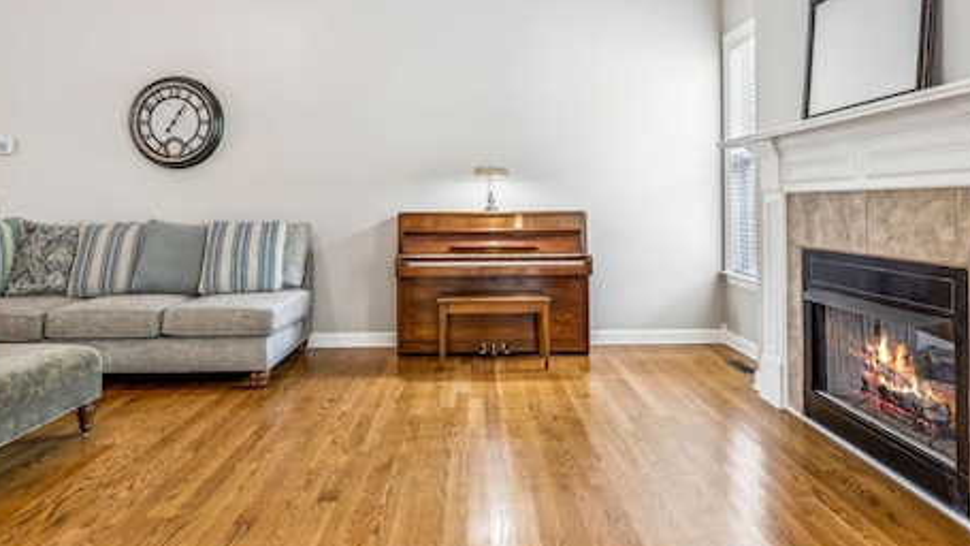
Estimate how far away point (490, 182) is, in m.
4.309
